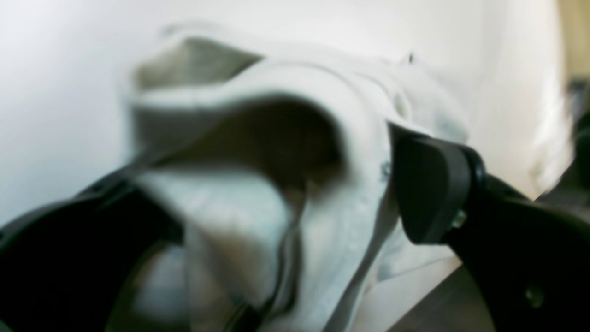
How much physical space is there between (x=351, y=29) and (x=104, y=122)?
0.137 m

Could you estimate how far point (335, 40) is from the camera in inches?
5.66

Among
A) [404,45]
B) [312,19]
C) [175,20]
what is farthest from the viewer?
[404,45]

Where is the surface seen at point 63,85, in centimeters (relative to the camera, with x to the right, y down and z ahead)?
(-7.8, -2.7, 8.1)

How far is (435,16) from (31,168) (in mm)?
268

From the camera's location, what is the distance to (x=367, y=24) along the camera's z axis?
0.527 ft

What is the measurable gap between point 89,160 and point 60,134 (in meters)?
0.012

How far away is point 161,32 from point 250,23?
0.038 meters

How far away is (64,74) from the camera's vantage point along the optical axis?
0.081 meters

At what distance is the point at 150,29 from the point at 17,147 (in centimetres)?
5.8

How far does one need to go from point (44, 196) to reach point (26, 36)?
0.165ft

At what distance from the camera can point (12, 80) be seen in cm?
7.4

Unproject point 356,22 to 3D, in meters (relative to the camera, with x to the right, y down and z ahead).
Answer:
(0.035, -0.091, 0.155)

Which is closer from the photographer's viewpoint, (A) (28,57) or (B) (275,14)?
(A) (28,57)

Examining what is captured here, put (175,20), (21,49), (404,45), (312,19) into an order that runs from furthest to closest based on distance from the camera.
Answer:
(404,45)
(312,19)
(175,20)
(21,49)

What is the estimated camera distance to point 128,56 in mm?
90

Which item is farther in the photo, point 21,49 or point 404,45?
point 404,45

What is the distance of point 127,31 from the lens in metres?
0.090

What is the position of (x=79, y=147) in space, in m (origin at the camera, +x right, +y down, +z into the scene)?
(-0.076, -0.007, 0.085)

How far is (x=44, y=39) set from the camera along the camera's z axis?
0.253 feet

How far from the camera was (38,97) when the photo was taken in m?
0.078

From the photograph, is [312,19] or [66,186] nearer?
[66,186]

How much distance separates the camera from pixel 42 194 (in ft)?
0.264
